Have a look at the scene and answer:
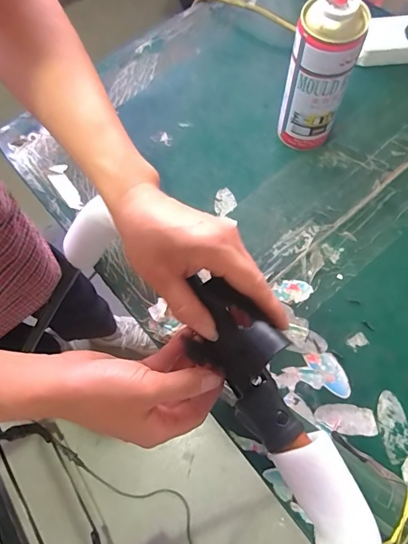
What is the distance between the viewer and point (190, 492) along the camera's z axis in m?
1.004

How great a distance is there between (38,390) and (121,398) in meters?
0.053

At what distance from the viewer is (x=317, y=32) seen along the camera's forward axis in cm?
35.7

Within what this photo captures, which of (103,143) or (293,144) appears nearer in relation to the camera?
(103,143)

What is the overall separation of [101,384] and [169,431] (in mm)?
69

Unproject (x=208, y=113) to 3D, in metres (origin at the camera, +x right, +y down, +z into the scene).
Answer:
(0.006, -0.207, 0.513)

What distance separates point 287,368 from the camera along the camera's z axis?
16.22 inches

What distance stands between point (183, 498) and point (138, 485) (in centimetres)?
12.1

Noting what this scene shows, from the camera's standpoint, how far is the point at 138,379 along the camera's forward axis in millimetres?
268

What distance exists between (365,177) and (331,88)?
5.04 inches

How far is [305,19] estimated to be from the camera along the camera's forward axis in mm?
361

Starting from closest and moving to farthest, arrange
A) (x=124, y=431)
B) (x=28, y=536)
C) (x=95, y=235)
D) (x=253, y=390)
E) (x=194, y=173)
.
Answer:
1. (x=124, y=431)
2. (x=253, y=390)
3. (x=95, y=235)
4. (x=194, y=173)
5. (x=28, y=536)

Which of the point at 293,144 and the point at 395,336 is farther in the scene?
the point at 293,144

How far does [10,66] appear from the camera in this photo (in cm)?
30.5

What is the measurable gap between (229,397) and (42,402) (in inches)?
7.17

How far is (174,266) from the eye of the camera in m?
0.275

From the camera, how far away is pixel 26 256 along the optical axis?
0.640 metres

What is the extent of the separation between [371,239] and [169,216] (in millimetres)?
277

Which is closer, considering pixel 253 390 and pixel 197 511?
pixel 253 390

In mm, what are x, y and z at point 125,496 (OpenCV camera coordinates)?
(-200, 570, 1007)

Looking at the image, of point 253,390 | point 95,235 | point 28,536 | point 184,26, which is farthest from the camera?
point 28,536

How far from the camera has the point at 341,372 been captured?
1.347 feet

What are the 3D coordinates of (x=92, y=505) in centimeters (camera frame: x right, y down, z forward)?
(-28.2, 59.1, 100.1)
